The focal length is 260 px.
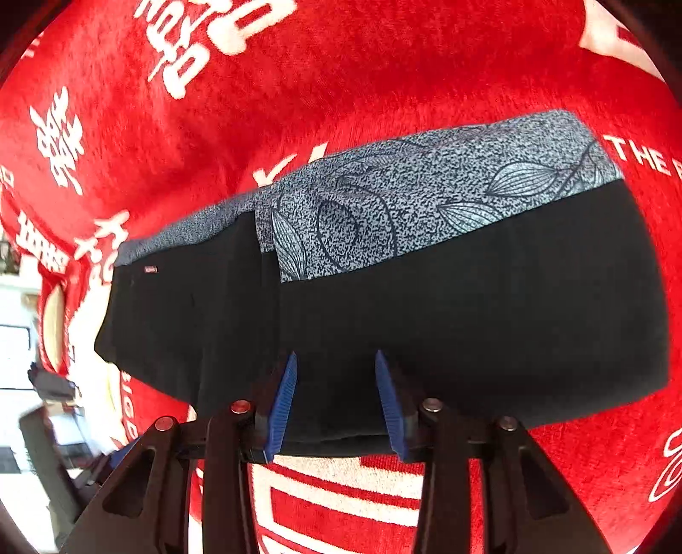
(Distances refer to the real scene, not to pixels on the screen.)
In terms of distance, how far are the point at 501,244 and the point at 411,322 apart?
0.192 feet

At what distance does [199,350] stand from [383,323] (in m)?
0.166

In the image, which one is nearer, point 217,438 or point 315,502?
point 217,438

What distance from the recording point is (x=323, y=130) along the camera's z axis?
0.683ft

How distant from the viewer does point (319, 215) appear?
13.9cm

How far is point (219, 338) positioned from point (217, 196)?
0.635 ft

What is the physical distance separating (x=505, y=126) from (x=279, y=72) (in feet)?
0.538

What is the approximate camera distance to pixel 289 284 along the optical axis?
15.6 centimetres

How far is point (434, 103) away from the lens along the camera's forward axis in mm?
160

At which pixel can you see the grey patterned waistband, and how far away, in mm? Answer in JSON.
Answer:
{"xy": [426, 192], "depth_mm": 115}

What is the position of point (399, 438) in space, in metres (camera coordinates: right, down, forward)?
(0.020, 0.046, 0.071)

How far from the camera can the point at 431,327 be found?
0.117 metres

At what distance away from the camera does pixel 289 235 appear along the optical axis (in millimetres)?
147

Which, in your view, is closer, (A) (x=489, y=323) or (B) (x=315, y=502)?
(A) (x=489, y=323)

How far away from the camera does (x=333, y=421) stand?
0.122 metres

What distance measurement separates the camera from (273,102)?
0.179 metres

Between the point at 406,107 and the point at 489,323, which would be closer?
the point at 489,323

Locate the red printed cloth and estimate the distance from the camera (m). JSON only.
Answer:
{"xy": [341, 85], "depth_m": 0.162}

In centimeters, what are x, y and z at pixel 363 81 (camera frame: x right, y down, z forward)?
(2.2, -16.3, 15.6)
